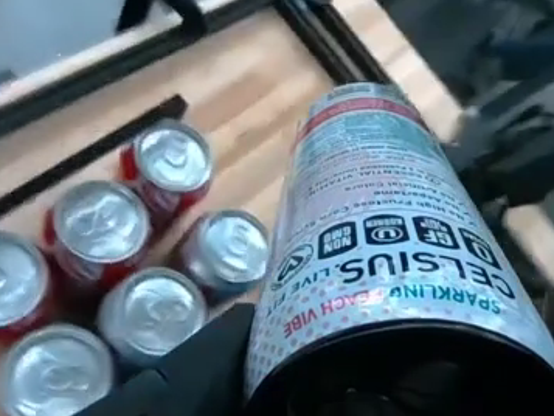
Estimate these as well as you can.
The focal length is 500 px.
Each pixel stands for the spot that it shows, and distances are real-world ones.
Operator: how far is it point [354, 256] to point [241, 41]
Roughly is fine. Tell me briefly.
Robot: 60 cm
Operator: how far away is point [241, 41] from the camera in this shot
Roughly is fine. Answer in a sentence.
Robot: It's roughly 64 cm from the lens.
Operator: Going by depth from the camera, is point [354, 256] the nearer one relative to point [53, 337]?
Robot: yep
